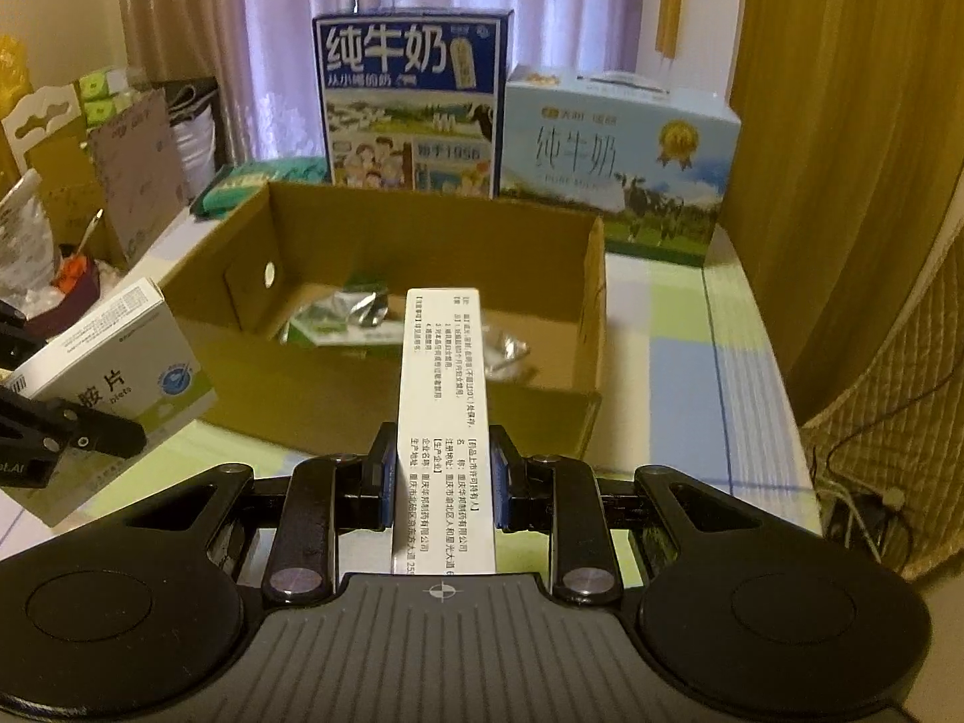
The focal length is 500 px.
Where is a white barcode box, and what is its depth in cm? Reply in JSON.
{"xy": [444, 510], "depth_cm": 11.0}
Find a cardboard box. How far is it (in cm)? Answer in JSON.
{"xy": [622, 148], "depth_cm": 51.9}
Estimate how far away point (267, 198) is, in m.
0.485
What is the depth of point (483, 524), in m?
0.108
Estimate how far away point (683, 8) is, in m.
0.741
